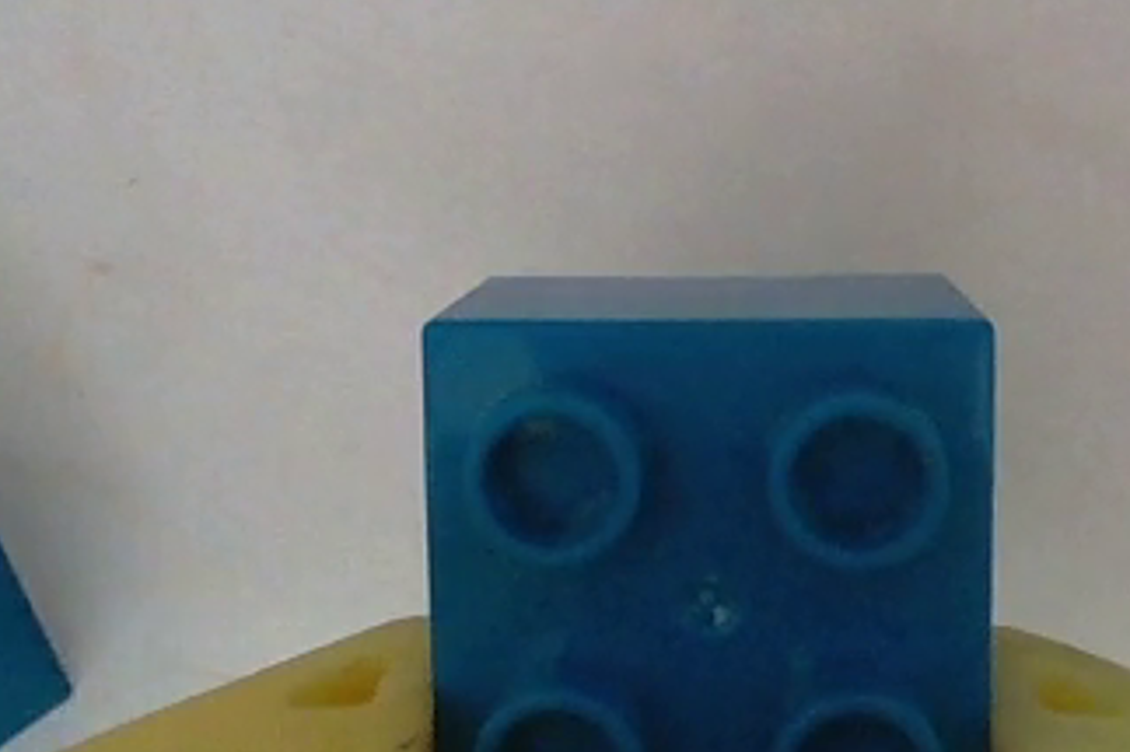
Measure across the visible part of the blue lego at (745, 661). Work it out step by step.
Actual span ≈ 3.0 cm
Edges: (435, 661), (988, 661)
Span in the image = 988 - 435 = 553 px
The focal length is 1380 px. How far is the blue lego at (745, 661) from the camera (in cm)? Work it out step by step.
Distance from the camera = focal length × actual span / span in the image = 1380 × 3.0 / 553 = 7.5 cm
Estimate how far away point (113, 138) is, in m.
0.15
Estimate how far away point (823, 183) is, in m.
0.14
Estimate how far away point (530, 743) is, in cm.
7.6
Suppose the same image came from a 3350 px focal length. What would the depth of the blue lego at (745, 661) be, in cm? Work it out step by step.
Distance from the camera = focal length × actual span / span in the image = 3350 × 3.0 / 553 = 18.2 cm
